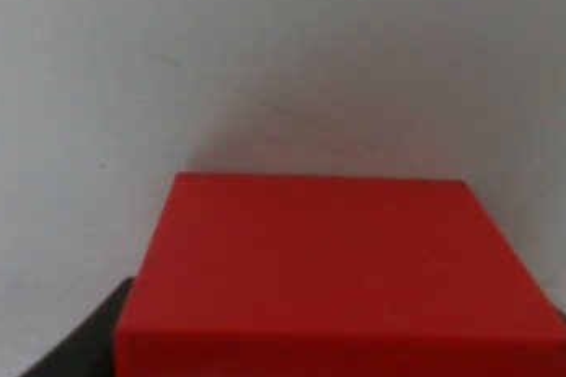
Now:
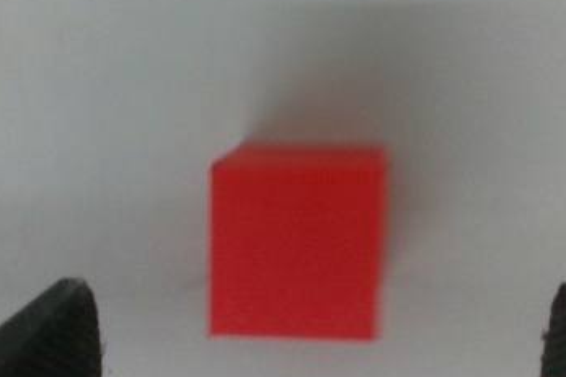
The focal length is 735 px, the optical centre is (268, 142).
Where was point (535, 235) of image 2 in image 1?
out of view
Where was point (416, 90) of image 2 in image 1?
[547, 31]
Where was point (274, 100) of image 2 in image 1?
[248, 49]
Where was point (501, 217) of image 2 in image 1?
out of view
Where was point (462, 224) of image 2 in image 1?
out of view
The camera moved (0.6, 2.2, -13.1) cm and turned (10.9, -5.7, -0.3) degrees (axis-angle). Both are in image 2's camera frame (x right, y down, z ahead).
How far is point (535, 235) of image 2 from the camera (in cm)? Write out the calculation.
In image 1: out of view, so can't triangulate
Estimated depth ≈ 24.3 cm
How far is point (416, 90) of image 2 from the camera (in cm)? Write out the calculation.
In image 1: (547, 31)
Lens distortion: small
Corrected for the turn = (547, 31) rotated by (-10.9, 5.7, 0.3) degrees = (631, 172)
Parallax in x = 631 - 416 = 215 px
Pixels from centre = 631 - 268 = 363 px
Depth = (focal length × move right - pixels from centre × move ahead) / parallax = (735 × 0.6 - 363 × (-13.1)) / 215 = (441 - (-4755.3)) / 215 = 5196.3 / 215 = 24.2 cm
